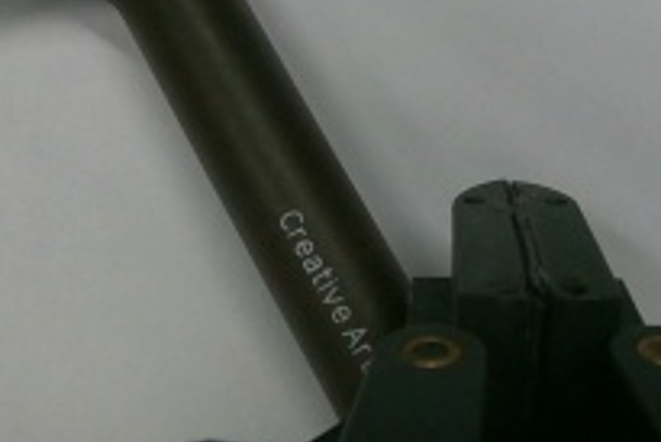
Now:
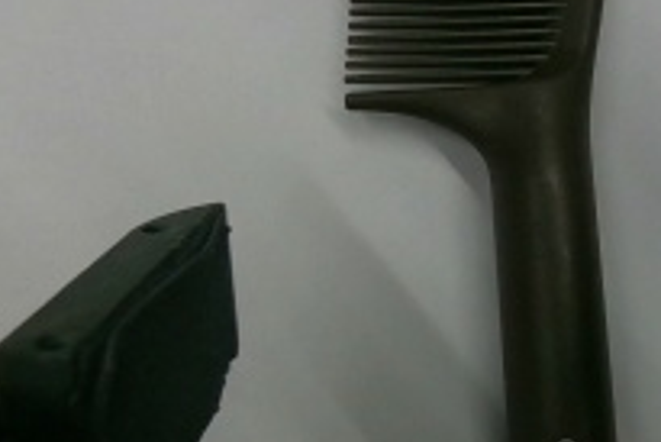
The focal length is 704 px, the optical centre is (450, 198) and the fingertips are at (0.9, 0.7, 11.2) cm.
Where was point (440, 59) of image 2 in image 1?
out of view
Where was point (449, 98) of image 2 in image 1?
out of view
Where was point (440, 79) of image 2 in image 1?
out of view
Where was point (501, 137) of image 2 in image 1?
out of view
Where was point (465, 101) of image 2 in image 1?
out of view
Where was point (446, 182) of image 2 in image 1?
[96, 56]
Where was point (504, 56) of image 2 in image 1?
out of view
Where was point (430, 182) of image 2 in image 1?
[83, 66]
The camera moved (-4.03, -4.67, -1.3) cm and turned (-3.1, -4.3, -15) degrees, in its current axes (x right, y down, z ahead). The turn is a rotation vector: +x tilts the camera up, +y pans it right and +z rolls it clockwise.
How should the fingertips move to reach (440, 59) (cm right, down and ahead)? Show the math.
Match in image 1: out of view, so can't triangulate
Estimated depth ~ 13.1 cm
Right of the camera = (x - centre x) * depth / focal length = (440 - 450) * 13.1 / 704 = -0.2 cm
Down from the camera = (y - centre y) * depth / focal length = (59 - 198) * 13.1 / 704 = -2.6 cm
Offset = (right, down, depth) - fingertips = (-0.2, -2.6, 13.1) - (0.9, 0.7, 11.2) = (-1.1, -3.3, 1.9) cm
Would closing now pinch that exact spot? no
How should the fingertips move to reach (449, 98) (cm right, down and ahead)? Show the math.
Match in image 1: out of view, so can't triangulate
Estimated depth ~ 12.7 cm
Right of the camera = (x - centre x) * depth / focal length = (449 - 450) * 12.7 / 704 = 0.0 cm
Down from the camera = (y - centre y) * depth / focal length = (98 - 198) * 12.7 / 704 = -1.8 cm
Offset = (right, down, depth) - fingertips = (0.0, -1.8, 12.7) - (0.9, 0.7, 11.2) = (-0.9, -2.5, 1.5) cm
Would closing now pinch that exact spot? no
